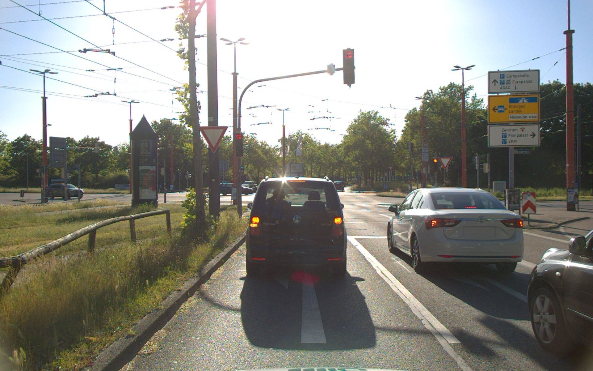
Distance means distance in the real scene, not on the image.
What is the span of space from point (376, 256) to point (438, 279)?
255cm

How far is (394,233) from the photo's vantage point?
1131 cm

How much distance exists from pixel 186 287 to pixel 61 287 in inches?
72.8

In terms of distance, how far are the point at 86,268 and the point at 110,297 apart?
459 millimetres

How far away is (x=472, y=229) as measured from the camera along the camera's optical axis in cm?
822

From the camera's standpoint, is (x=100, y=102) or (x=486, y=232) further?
(x=100, y=102)

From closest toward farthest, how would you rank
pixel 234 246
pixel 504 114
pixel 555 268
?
1. pixel 555 268
2. pixel 234 246
3. pixel 504 114

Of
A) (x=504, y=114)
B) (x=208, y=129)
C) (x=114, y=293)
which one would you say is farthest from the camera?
(x=504, y=114)

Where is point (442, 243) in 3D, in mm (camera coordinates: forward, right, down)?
(8156, 2302, 954)

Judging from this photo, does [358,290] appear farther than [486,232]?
No

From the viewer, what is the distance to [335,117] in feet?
135

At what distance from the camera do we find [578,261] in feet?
14.6

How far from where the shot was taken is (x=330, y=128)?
119ft

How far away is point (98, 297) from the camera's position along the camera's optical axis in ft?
18.2

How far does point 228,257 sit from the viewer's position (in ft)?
33.1

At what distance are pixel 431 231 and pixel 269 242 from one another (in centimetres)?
275

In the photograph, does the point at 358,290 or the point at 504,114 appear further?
the point at 504,114

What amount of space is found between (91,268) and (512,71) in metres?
20.9

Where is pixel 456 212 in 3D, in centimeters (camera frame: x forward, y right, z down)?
(822, 256, 47)

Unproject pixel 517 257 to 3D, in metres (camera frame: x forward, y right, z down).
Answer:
(8.04, 3.49, 1.16)

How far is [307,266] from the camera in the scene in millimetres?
9035

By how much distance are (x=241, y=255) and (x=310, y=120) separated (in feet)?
68.8

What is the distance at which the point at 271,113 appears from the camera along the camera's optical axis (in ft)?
107
